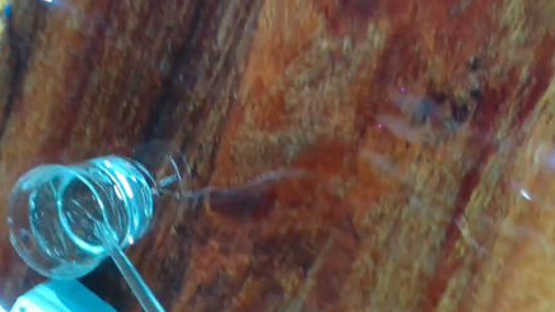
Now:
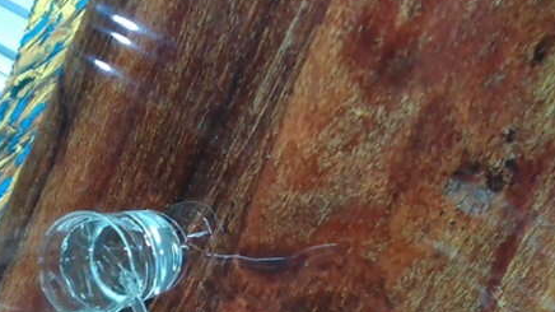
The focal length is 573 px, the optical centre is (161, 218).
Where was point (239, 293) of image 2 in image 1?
[212, 236]
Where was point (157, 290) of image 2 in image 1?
[130, 239]
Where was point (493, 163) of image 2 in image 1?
[458, 93]
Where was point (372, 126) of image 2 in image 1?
[338, 59]
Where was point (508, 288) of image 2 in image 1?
[471, 217]
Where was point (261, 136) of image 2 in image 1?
[227, 74]
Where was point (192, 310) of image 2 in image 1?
[166, 254]
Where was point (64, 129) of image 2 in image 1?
[18, 73]
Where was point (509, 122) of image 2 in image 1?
[474, 50]
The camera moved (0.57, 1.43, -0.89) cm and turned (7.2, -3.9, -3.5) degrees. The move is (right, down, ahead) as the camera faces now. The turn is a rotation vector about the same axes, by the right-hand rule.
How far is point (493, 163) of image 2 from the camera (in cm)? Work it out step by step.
Match in image 1: (458, 93)
Lens distortion: small
With the camera's turn undone = (458, 93) rotated by (-7.2, 3.9, 3.5) degrees = (509, 183)
Disparity in y = 183 - 163 = 20 px
Pixels from centre = 183 - 218 = -35 px
Depth = (focal length * move down - pixels from centre * move ahead) / disparity = (573 * 1.43 - (-35) * (-0.89)) / 20 = (819.39 - 31.15) / 20 = 788.24 / 20 = 39.4 cm
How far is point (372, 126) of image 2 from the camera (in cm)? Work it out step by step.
Match in image 1: (338, 59)
Lens distortion: small
With the camera's turn undone = (338, 59) rotated by (-7.2, 3.9, 3.5) degrees = (384, 144)
Disparity in y = 144 - 126 = 18 px
Pixels from centre = 144 - 218 = -74 px
Depth = (focal length * move down - pixels from centre * move ahead) / disparity = (573 * 1.43 - (-74) * (-0.89)) / 18 = (819.39 - 65.86) / 18 = 753.53 / 18 = 41.9 cm
